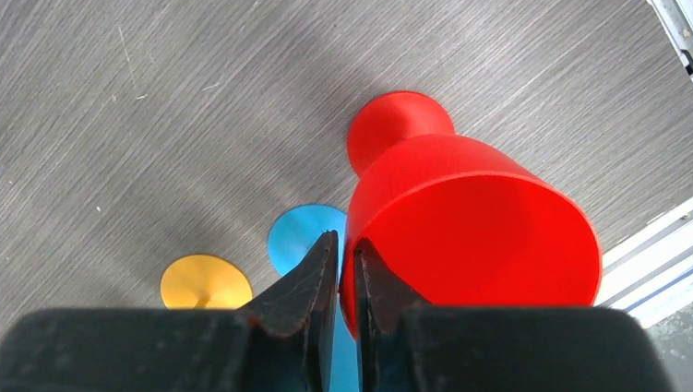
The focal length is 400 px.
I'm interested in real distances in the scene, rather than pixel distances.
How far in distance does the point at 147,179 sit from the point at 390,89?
0.186 m

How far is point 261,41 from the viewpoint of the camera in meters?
0.255

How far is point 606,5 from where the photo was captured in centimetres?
24.6

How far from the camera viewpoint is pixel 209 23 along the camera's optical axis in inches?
9.91

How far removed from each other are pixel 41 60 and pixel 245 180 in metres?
0.150

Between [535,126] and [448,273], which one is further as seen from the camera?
[535,126]

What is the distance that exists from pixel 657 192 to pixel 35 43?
445 mm

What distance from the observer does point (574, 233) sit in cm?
12.9

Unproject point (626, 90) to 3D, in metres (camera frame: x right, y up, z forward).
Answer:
(0.190, 0.071, 0.266)

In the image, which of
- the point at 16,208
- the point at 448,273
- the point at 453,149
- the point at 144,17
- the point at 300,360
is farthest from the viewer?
the point at 16,208

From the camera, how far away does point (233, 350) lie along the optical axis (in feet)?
0.122

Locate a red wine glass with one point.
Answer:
(475,225)

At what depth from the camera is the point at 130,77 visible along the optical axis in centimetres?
26.4

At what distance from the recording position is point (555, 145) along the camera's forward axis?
0.280 metres

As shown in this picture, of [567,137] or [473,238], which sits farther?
[567,137]

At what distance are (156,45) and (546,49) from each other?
0.828ft

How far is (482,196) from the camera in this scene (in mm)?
168

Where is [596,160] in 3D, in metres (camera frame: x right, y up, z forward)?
(0.181, 0.026, 0.285)
